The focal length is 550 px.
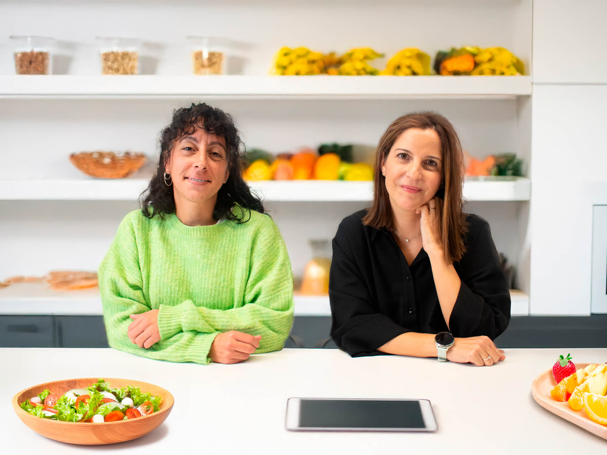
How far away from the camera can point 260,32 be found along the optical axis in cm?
268

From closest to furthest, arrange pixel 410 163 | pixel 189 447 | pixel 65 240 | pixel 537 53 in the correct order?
pixel 189 447 → pixel 410 163 → pixel 537 53 → pixel 65 240

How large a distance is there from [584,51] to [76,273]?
2.58 m

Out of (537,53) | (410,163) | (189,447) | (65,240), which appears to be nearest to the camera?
(189,447)

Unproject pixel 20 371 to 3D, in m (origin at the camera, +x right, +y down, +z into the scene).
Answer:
(-0.61, 0.31, 1.20)

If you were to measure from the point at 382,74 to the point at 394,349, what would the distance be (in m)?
1.52

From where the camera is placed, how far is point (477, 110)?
8.93ft

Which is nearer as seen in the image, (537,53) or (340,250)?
(340,250)

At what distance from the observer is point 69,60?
272 centimetres

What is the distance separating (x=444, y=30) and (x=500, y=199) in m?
0.90

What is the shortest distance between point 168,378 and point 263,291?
14.8 inches

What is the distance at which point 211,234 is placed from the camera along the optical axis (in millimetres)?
1534

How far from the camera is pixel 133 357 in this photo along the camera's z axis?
1.33 metres

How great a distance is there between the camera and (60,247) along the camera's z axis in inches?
112

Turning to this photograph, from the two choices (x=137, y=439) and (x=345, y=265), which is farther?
(x=345, y=265)

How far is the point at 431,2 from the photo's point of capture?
8.72 feet

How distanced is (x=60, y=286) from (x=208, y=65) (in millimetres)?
1271

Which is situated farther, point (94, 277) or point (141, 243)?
point (94, 277)

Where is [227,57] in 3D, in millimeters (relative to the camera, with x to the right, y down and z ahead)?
(-365, -817, 2647)

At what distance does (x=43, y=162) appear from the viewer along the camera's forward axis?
281 centimetres

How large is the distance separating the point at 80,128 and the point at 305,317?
147 cm

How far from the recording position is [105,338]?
254 centimetres

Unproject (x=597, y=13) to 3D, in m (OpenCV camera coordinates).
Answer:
(1.26, -0.91, 2.32)
